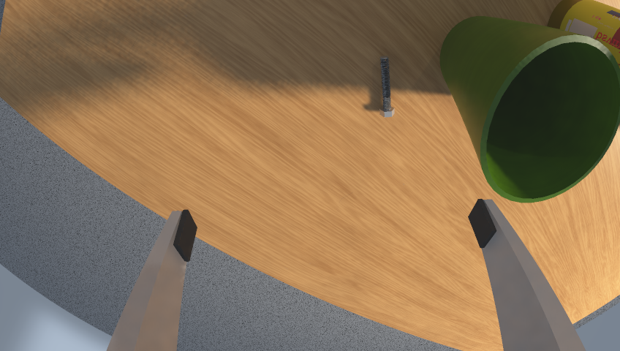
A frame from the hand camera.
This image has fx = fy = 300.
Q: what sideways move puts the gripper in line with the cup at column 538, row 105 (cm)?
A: Right 14.0 cm
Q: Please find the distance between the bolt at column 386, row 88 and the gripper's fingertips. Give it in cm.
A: 12.0 cm
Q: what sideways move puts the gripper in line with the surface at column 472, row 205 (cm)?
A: Right 15.2 cm
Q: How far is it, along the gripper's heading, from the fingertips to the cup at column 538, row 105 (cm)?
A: 7.1 cm
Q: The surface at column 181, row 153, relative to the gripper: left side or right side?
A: Left
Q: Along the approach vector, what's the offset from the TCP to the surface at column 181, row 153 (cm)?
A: 12.4 cm
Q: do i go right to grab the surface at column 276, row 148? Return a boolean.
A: False
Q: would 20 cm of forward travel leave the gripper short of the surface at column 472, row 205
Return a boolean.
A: False
